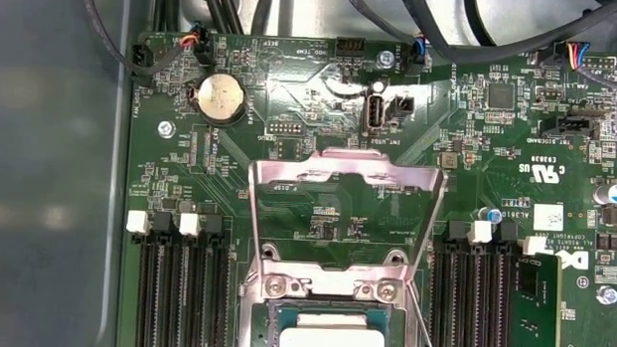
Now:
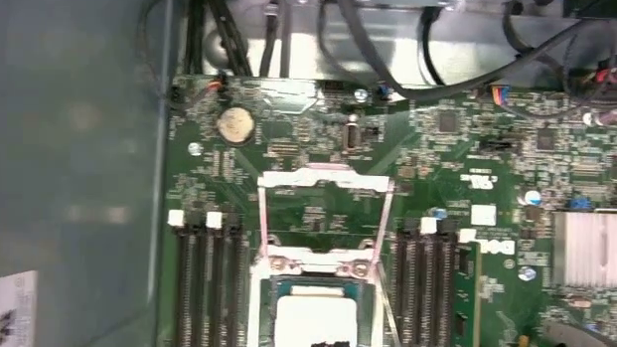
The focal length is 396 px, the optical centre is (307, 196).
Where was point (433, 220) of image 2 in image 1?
[487, 224]
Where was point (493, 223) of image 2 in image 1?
[560, 228]
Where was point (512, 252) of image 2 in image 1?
[585, 266]
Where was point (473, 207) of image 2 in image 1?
[536, 207]
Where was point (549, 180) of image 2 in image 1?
out of view
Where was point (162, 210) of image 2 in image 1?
[122, 211]
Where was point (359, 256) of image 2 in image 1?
[387, 273]
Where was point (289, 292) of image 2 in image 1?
[295, 323]
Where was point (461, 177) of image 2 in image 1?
[520, 167]
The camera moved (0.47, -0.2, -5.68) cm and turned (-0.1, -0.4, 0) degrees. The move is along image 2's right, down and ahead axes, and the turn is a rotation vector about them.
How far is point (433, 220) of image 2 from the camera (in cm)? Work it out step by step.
Match in image 1: (487, 224)
Lens distortion: small
Corrected for the turn = (487, 224) rotated by (0.1, 0.4, 0) degrees = (490, 223)
Shift in x = 490 − 433 = 57 px
Pixels from centre = 490 − 307 = 183 px
Depth = (focal length × move right − pixels from centre × move ahead) ÷ shift = (396 × 0.47 − 183 × (-5.68)) ÷ 57 = (186.12 − (-1039.44)) ÷ 57 = 1225.56 ÷ 57 = 21.5 cm
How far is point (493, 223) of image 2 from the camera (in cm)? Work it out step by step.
Match in image 1: (560, 228)
Lens distortion: small
Corrected for the turn = (560, 228) rotated by (0.1, 0.4, 0) degrees = (564, 227)
Shift in x = 564 − 493 = 71 px
Pixels from centre = 564 − 307 = 257 px
Depth = (focal length × move right − pixels from centre × move ahead) ÷ shift = (396 × 0.47 − 257 × (-5.68)) ÷ 71 = (186.12 − (-1459.76)) ÷ 71 = 1645.88 ÷ 71 = 23.2 cm
